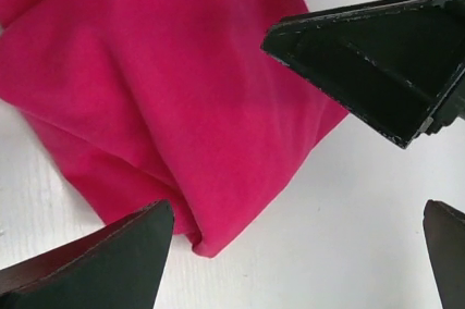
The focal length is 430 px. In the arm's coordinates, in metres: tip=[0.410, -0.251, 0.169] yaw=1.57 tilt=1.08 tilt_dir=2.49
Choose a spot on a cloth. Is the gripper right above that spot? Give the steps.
Cloth: at (137, 1)
Where the gripper would land: (104, 178)
Error right in the picture ≈ 0.012 m
Error up in the picture ≈ 0.094 m
Picture right, in the arm's axes = (cos(yaw), sin(yaw)) = (cos(1.57), sin(1.57)) = (0.001, 1.000)
Picture up, in the arm's axes = (-sin(yaw), cos(yaw)) = (-1.000, 0.001)
Move = error right · picture right + error up · picture up = 0.012 · (0.001, 1.000) + 0.094 · (-1.000, 0.001) = (-0.094, 0.012) m
Target = tip + move = (0.410, -0.251) + (-0.094, 0.012) = (0.316, -0.239) m
Distance to move = √((-0.094)² + 0.012²) = 0.095 m
Lined up (within 0.02 m)? 0.095 ≥ 0.02, so no
